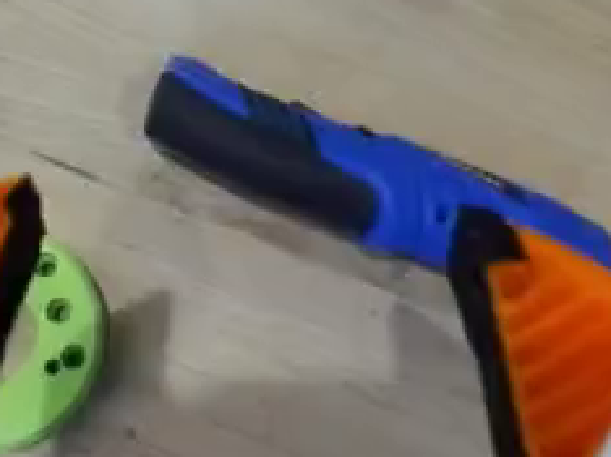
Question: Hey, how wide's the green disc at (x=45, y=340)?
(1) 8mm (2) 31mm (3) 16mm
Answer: (2) 31mm

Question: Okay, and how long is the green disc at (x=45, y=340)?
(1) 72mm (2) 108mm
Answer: (1) 72mm

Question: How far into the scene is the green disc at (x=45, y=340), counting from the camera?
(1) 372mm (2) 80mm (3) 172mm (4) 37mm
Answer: (1) 372mm

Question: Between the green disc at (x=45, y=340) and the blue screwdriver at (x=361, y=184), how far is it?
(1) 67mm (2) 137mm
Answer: (2) 137mm

